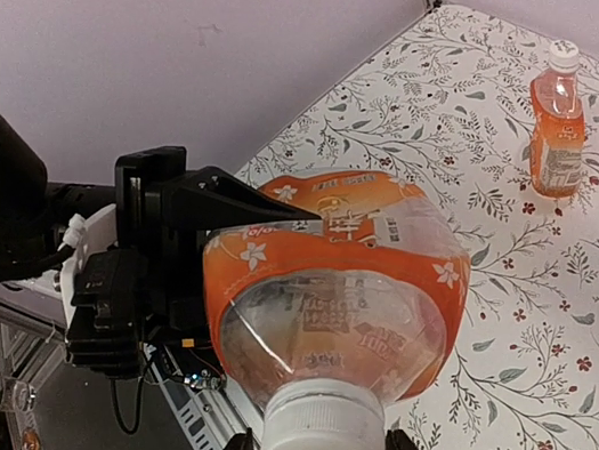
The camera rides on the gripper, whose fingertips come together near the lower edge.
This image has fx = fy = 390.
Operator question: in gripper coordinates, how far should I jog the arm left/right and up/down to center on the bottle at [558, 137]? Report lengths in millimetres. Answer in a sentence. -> In gripper coordinates, pointing the fingers straight at the bottle at [558, 137] calls for a shift of 236 millimetres right and 51 millimetres up.
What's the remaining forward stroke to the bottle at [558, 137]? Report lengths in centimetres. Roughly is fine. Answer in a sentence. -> In the pointing direction, the distance still to close between the jaws and the bottle at [558, 137] is 27 centimetres.
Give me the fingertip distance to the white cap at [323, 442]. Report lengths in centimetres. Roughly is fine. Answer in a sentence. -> The white cap at [323, 442] is located 2 centimetres from the end effector's fingertips.
